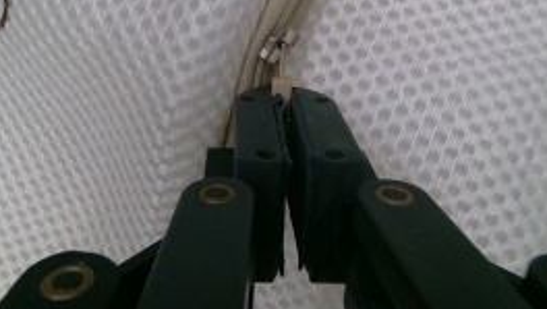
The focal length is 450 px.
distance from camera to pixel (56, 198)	0.118 m
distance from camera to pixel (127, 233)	0.119 m
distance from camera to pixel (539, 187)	0.106 m
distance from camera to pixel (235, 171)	0.079 m
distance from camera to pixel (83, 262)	0.062 m
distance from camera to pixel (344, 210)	0.080 m
